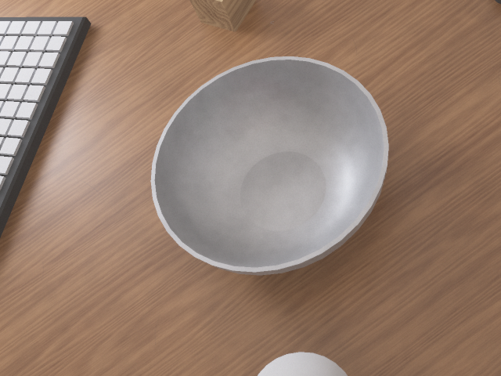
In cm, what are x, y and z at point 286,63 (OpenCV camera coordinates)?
(2.7, -9.2, 46.3)

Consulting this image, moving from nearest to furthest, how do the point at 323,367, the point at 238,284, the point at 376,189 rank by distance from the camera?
the point at 323,367 < the point at 376,189 < the point at 238,284

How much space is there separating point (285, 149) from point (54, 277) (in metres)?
0.21

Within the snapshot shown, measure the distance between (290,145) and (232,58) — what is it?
113mm

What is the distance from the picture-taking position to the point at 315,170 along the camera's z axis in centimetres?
47.4

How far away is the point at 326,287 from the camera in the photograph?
43.4 centimetres

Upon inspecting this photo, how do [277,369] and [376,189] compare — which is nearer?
[277,369]

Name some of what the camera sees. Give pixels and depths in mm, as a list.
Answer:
- bowl (270, 165): 487 mm

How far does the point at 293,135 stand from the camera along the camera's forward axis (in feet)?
1.61

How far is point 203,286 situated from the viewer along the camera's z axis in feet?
1.51

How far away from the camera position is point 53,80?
0.58 meters

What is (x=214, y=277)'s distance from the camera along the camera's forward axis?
462 mm

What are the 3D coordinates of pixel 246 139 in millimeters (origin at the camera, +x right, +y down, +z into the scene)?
(-3, -38, 496)

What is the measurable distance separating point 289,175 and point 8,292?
24.7 centimetres

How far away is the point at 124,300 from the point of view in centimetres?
47.4

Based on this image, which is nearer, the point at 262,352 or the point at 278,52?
the point at 262,352

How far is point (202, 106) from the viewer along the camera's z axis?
0.48 meters

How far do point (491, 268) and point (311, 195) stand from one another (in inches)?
5.30
